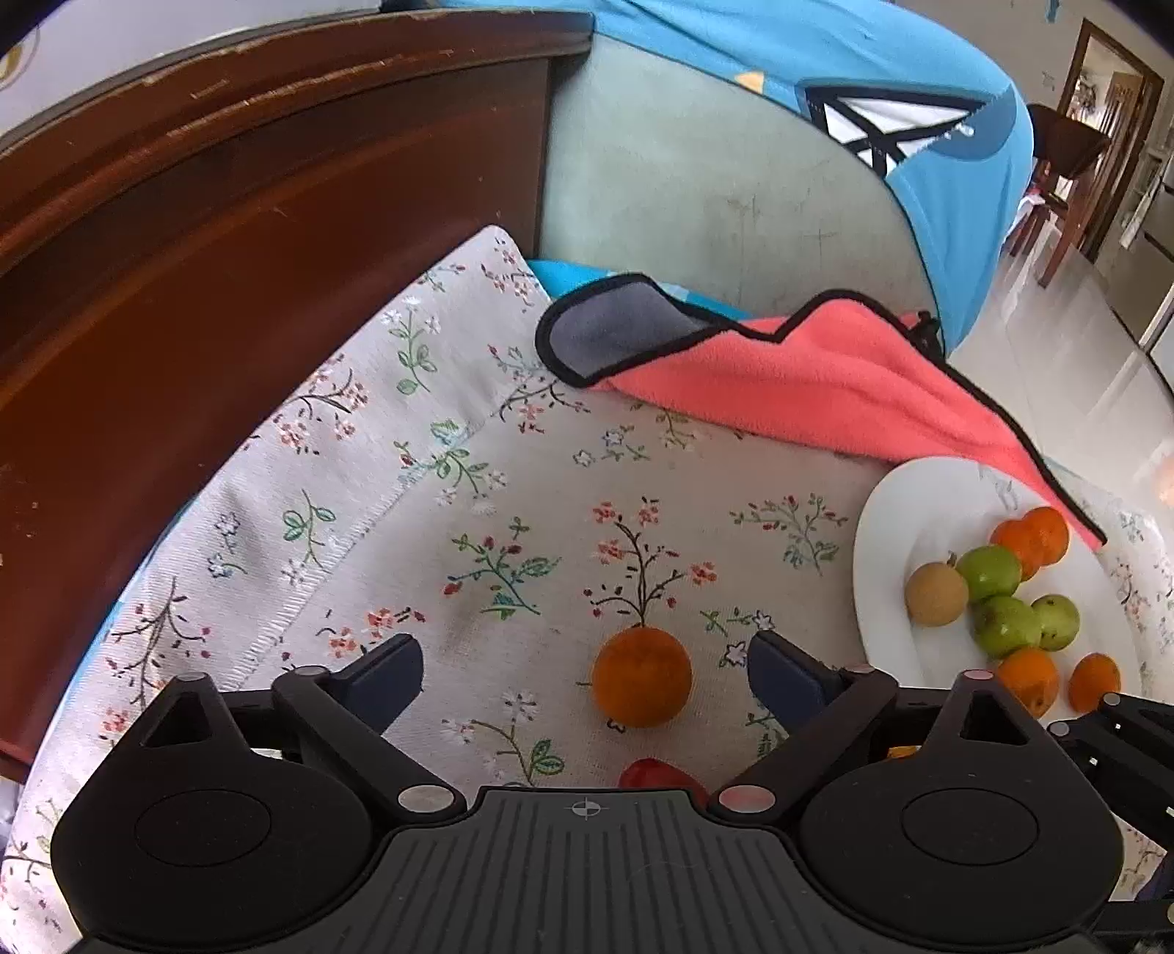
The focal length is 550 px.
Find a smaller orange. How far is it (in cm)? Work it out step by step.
Pixel: (643, 677)
Edge pixels: (591, 676), (693, 676)
Size in pixels = 693 - 591 = 102 px
Actual size ~ 3.1 cm
Distance = focal length * actual size / size in pixels = 550 * 3.1 / 102 = 16.7 cm
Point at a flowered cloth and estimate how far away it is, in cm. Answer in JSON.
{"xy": [470, 514], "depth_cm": 21.4}
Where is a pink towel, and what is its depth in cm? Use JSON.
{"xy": [822, 375], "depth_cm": 25.0}
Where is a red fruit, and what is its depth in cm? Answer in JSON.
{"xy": [657, 775], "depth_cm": 14.5}
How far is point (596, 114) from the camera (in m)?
0.295
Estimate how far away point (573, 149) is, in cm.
31.9
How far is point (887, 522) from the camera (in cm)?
21.9
